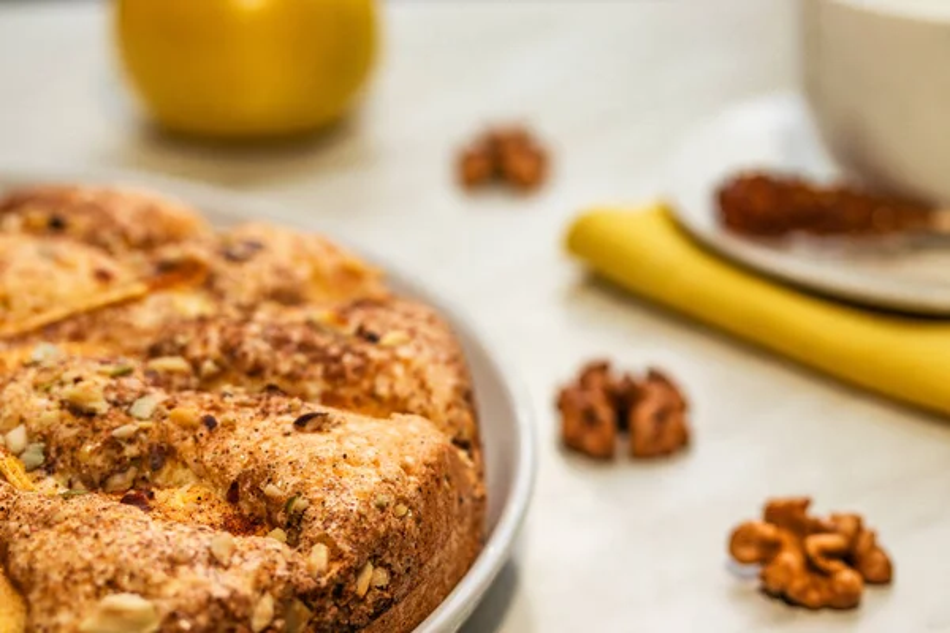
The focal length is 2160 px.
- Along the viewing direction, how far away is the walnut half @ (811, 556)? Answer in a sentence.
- From the viewpoint of this photo, the walnut half @ (811, 556) is 39.0 centimeters away.
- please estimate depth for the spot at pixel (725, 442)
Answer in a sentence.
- Relative to the camera, the spot at pixel (725, 442) sits at a depth of 43.9 centimeters.
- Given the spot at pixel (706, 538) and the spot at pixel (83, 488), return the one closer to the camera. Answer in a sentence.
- Between the spot at pixel (706, 538) and the spot at pixel (83, 488), the lens is nearest to the spot at pixel (83, 488).
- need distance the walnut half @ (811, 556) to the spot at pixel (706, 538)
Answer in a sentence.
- The walnut half @ (811, 556) and the spot at pixel (706, 538) sit about 2.4 centimeters from each other.
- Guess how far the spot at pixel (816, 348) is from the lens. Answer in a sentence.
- Judging by eye, the spot at pixel (816, 348) is 45.6 centimeters from the camera.
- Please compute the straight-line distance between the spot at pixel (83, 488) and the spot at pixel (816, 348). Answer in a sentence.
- The vector from the spot at pixel (83, 488) to the spot at pixel (816, 348) has a length of 17.3 centimeters.
